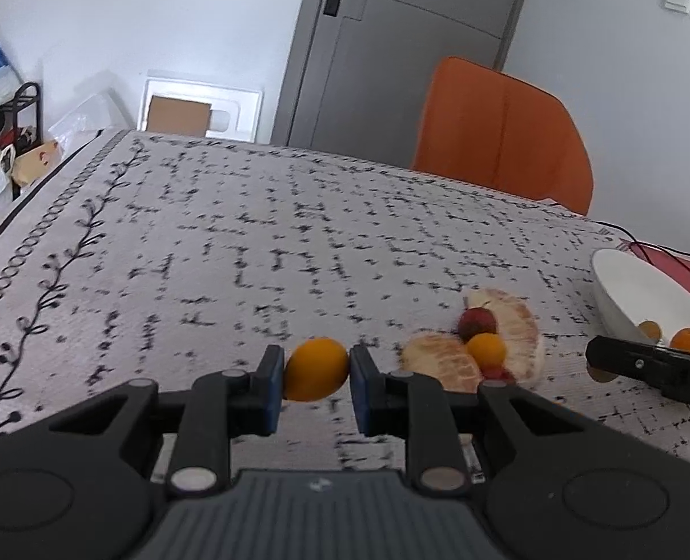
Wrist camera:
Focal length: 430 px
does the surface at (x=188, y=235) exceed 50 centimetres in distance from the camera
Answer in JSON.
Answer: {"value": false}
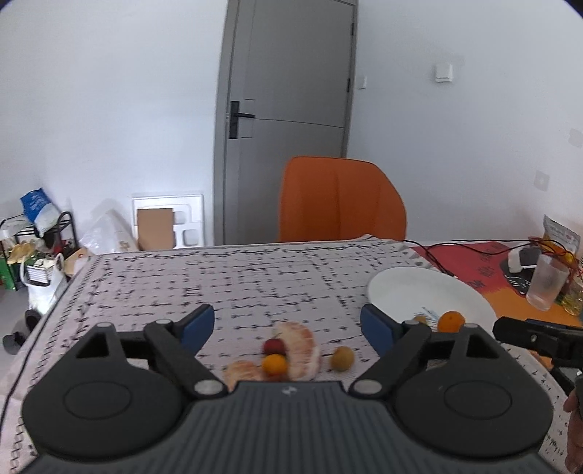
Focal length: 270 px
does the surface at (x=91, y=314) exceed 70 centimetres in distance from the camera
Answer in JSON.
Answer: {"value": false}
